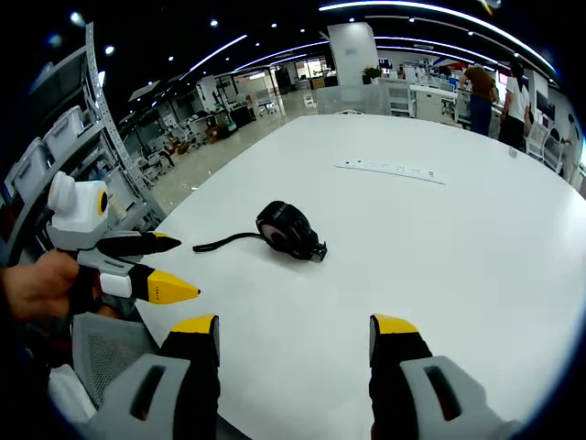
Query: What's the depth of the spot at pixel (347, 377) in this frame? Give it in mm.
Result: Around 169 mm
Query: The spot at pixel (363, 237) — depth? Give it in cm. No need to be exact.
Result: Around 31 cm
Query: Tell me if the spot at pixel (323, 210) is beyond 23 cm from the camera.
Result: Yes
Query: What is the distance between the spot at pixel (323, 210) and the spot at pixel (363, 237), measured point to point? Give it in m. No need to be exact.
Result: Around 0.11 m
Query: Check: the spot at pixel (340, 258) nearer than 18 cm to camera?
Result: No
